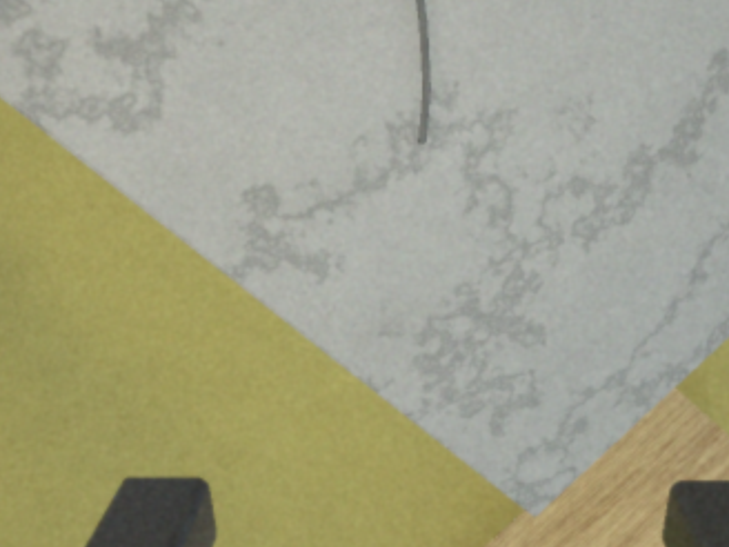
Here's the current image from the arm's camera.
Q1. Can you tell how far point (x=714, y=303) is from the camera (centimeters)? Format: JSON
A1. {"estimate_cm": 48.3}

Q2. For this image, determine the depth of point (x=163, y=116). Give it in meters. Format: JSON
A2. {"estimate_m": 0.306}

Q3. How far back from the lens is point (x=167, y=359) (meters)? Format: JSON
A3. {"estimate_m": 1.259}

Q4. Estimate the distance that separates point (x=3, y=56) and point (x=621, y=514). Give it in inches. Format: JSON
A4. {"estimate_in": 65.1}

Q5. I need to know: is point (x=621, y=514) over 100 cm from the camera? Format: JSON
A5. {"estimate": true}

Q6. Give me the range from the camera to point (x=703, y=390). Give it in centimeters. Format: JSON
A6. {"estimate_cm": 184.5}

